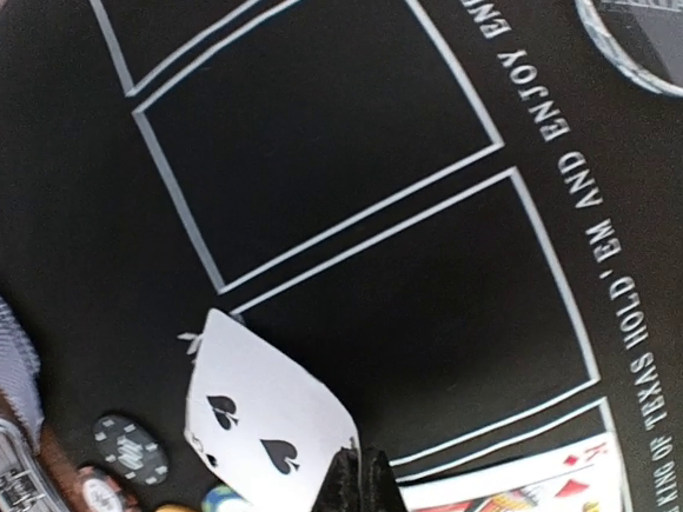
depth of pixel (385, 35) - 3.9 inches
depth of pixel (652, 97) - 3.3 inches
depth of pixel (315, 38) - 4.1 inches
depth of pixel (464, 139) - 3.9 inches
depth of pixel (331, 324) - 4.5 inches
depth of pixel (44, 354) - 5.8 inches
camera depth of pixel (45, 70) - 4.9 inches
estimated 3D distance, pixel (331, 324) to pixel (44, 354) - 5.7 inches
